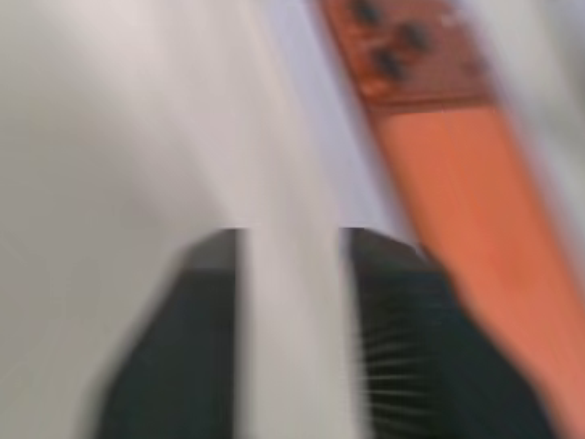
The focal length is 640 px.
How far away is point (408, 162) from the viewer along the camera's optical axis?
0.200 meters

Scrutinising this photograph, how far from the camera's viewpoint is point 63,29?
163mm

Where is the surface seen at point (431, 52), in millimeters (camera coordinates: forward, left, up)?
(230, -49, 60)

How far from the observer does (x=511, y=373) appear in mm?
70

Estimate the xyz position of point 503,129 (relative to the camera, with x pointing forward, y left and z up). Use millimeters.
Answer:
(238, -77, 33)

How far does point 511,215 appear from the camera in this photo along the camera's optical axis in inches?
8.70

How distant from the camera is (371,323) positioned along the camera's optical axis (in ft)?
0.277

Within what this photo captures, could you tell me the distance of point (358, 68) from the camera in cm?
20.5

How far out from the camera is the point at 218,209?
0.556 feet

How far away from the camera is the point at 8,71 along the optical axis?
0.148 m

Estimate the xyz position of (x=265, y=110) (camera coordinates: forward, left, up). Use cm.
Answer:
(19.7, 0.9, 3.4)

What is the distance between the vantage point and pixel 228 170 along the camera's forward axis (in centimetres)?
17.9

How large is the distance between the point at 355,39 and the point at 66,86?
97 mm

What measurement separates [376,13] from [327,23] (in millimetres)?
23

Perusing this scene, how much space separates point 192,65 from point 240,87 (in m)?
0.017

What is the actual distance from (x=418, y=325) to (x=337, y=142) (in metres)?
0.131

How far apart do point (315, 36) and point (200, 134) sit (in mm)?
54

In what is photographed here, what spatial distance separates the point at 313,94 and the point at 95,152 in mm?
78
